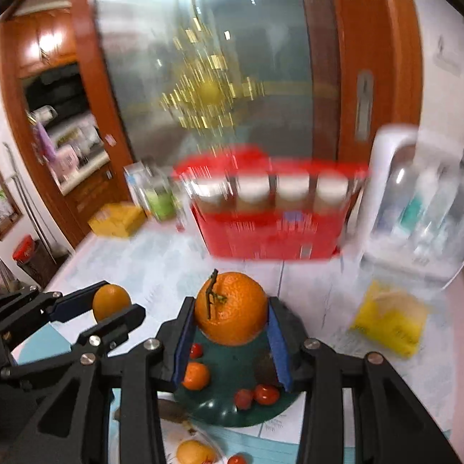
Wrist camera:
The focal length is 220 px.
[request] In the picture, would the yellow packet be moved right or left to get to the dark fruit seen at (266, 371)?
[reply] left
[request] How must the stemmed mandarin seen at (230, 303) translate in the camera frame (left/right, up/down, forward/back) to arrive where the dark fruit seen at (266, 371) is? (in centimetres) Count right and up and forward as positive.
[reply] [4.9, -14.6, 16.2]
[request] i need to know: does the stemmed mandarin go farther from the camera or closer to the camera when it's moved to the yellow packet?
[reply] farther
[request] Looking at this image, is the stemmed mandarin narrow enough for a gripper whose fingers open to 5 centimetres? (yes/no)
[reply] Yes
